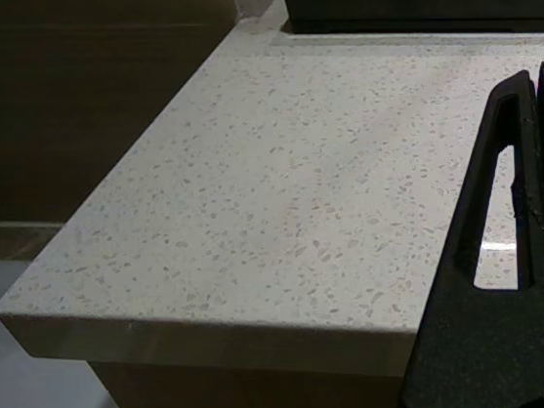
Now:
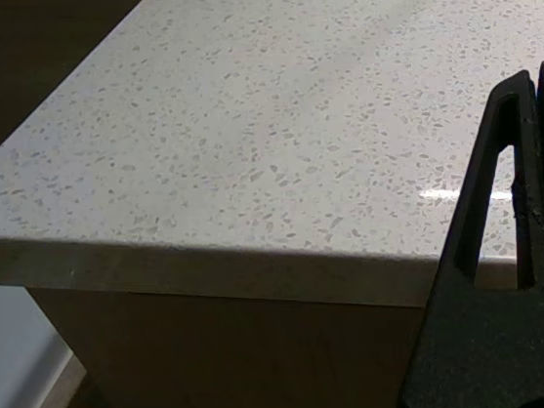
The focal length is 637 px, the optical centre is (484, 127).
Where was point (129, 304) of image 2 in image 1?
[181, 374]
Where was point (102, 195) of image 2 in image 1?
[157, 272]
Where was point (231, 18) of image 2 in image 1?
[275, 91]
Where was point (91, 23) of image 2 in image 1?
[144, 94]
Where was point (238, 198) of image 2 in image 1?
[284, 274]
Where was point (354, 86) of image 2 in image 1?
[391, 158]
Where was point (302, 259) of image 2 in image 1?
[344, 334]
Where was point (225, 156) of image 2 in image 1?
[270, 232]
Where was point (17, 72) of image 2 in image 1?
[76, 140]
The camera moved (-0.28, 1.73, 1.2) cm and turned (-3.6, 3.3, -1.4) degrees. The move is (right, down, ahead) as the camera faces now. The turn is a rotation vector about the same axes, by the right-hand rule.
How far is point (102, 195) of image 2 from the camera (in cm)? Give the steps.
Match in image 1: (157, 272)
Lens distortion: small
With the camera's turn undone = (157, 272) rotated by (3.6, -3.3, 1.4) degrees = (110, 226)
Disparity in y = 226 - 195 = 31 px
Pixels from centre = 226 - 127 = 99 px
Depth = (focal length * move down - pixels from centre * move ahead) / disparity = (637 * 1.73 - 99 * 1.2) / 31 = (1102.01 - 118.8) / 31 = 983.21 / 31 = 31.7 cm
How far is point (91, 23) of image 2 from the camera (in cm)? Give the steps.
Match in image 1: (144, 94)
Lens distortion: small
With the camera's turn undone = (144, 94) rotated by (3.6, -3.3, 1.4) degrees = (95, 43)
Disparity in y = 43 - 23 = 20 px
Pixels from centre = 43 - 127 = -84 px
Depth = (focal length * move down - pixels from centre * move ahead) / disparity = (637 * 1.73 - (-84) * 1.2) / 20 = (1102.01 - (-100.8)) / 20 = 1202.81 / 20 = 60.1 cm
